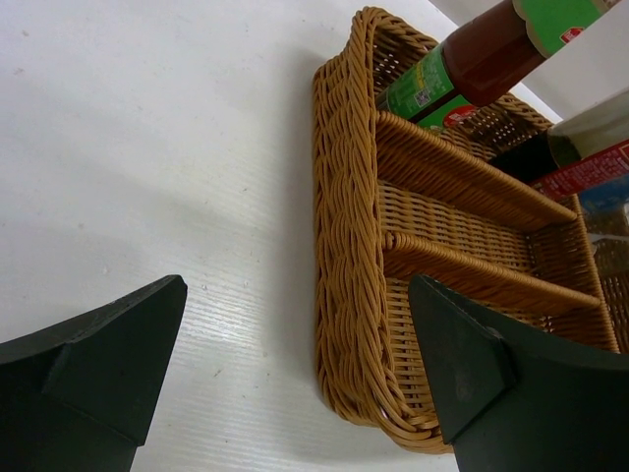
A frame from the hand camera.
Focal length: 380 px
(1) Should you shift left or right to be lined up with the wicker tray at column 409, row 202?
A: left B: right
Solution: B: right
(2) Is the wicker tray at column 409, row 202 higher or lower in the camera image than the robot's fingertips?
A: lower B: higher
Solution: B: higher
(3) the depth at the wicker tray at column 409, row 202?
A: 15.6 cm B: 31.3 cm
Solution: B: 31.3 cm
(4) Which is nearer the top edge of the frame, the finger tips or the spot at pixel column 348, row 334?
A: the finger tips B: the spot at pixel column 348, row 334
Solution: A: the finger tips
